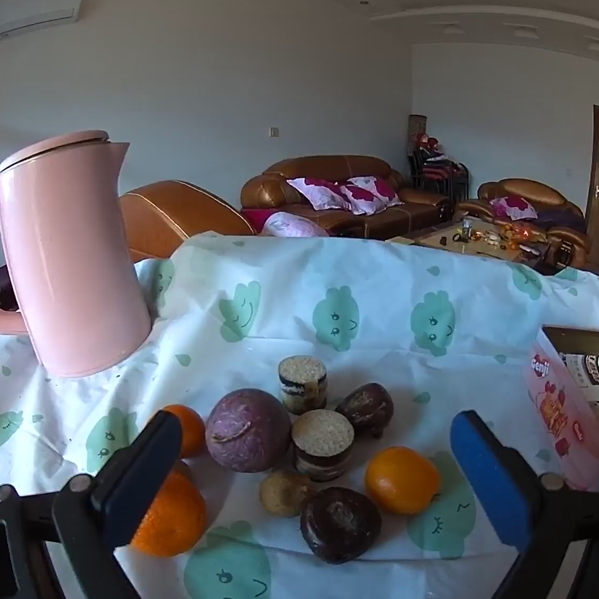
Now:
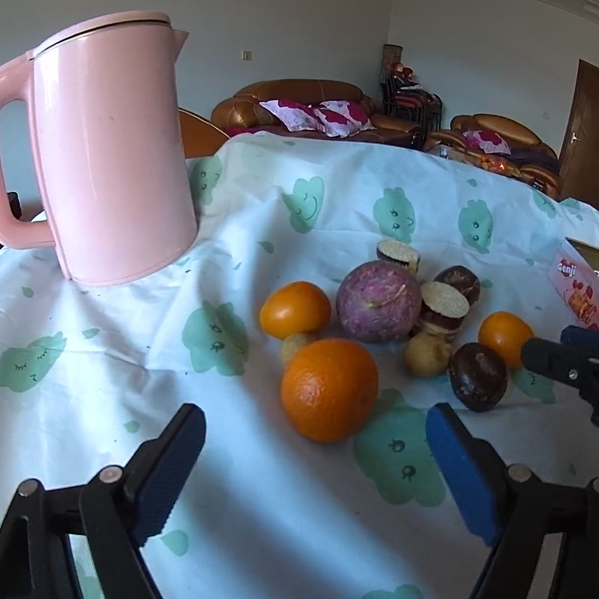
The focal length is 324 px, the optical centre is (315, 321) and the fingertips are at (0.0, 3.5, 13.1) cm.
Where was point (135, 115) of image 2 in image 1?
[76, 231]
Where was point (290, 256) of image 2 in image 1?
[207, 369]
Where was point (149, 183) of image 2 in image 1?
[93, 292]
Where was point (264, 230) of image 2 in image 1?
[186, 342]
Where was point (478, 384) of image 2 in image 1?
[323, 539]
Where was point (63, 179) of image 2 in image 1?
[28, 284]
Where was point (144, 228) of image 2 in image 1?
[91, 332]
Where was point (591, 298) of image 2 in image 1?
[563, 406]
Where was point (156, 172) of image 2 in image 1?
[99, 282]
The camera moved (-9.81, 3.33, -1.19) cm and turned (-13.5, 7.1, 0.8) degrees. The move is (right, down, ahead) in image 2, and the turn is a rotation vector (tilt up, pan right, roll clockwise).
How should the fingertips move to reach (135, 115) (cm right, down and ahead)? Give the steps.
Same point in image 1: (76, 231)
Lens distortion: too large to triangulate
Estimated depth ≈ 17.4 cm
Right of the camera ≈ -13.2 cm
Down from the camera ≈ -15.1 cm
From the fingertips = (right, down, depth) − fingertips = (-13.2, -15.1, 17.4) − (0.0, 3.5, 13.1) = (-13.2, -18.6, 4.3) cm
Between the fingers? no
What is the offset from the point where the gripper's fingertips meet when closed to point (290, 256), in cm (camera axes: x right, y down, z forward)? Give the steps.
Same point in image 1: (207, 369)
Lens distortion: small
Without the rotation = (207, 369) rotated by (13.5, -7.1, -0.8) degrees = (161, 294)
Disparity in x = 161 − 290 = -129 px
Pixels from centre = 161 − 315 = -154 px
Depth = (focal length × move right − pixels from centre × move ahead) ÷ disparity = (324 × (-9.81) − (-154) × (-1.19)) ÷ (-129) = (-3178.44 − 183.26) ÷ (-129) = -3361.7 ÷ (-129) = 26.1 cm
Right of the camera = (x − centre x) × depth ÷ focal length = (290 − 315) × 26.1 ÷ 324 = -2.0 cm
Down from the camera = (y − centre y) × depth ÷ focal length = (256 − 321) × 26.1 ÷ 324 = -5.2 cm
From the fingertips = (right, down, depth) − fingertips = (-2.0, -5.2, 26.1) − (0.0, 3.5, 13.1) = (-2.0, -8.7, 13.0) cm
Between the fingers? no
